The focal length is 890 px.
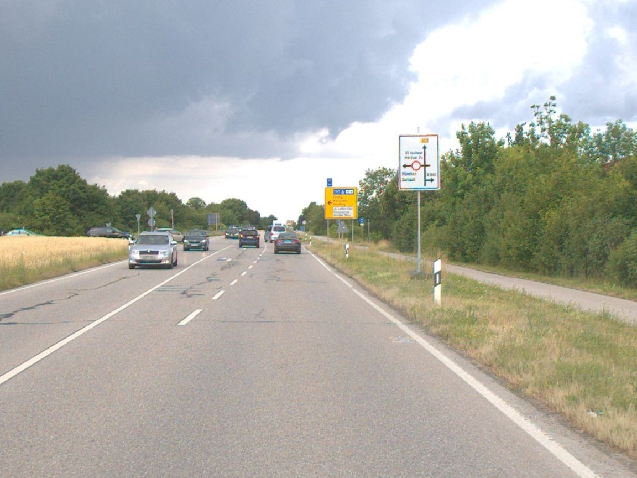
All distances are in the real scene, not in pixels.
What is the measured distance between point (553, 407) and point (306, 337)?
18.5ft

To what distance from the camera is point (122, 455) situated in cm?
613

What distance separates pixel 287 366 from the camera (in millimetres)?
10240

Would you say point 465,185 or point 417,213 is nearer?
point 465,185

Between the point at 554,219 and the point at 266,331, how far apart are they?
2245 centimetres

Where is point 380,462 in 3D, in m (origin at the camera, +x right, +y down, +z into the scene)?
(0.41, 1.43, 6.00)

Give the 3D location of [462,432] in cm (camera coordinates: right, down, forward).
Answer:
(110, 142, 689)

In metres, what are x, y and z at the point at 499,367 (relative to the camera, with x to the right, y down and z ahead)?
(2.02, 1.37, 10.03)

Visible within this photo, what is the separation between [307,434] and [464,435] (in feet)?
3.91

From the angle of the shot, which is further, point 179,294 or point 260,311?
point 179,294

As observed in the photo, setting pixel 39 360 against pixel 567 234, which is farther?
pixel 567 234

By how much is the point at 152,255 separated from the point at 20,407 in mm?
28781

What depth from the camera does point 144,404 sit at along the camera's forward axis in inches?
318

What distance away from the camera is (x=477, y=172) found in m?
55.2

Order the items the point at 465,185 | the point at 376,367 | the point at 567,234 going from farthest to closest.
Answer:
1. the point at 465,185
2. the point at 567,234
3. the point at 376,367

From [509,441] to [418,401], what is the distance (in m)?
1.61

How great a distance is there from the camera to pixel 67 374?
9.45m

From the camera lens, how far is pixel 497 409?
25.9ft

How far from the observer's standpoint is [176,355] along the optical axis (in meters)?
11.0

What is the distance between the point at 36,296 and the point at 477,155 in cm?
3848

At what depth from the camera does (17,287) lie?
25249 mm

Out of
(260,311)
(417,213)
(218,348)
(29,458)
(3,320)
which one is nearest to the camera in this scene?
(29,458)

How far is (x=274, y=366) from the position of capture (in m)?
10.1
